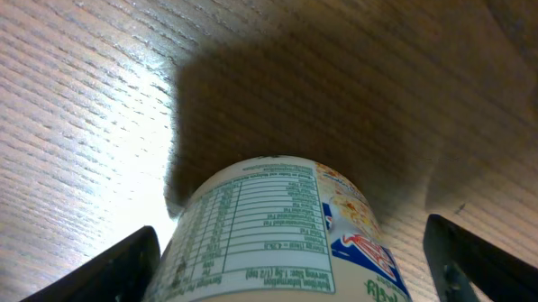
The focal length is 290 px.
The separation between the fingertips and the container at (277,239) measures 36 mm.
